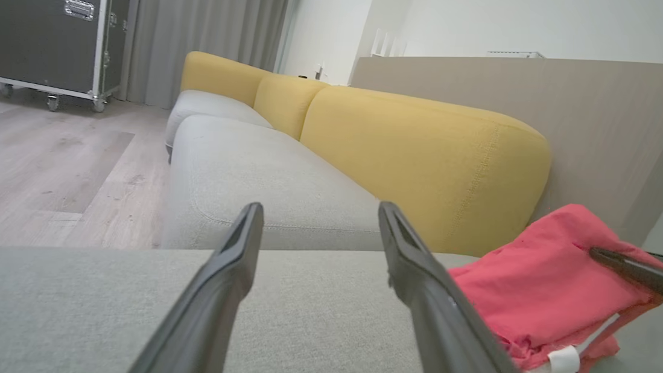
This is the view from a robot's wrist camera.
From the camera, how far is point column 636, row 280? 26.9 centimeters
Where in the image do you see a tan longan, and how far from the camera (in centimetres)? No tan longan visible
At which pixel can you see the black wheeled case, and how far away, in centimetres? column 35, row 17, 163.3 centimeters
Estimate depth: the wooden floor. 110.7 centimeters
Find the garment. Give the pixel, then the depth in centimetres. column 536, row 284, 30.0 centimeters
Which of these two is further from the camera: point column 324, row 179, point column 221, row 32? Point column 221, row 32
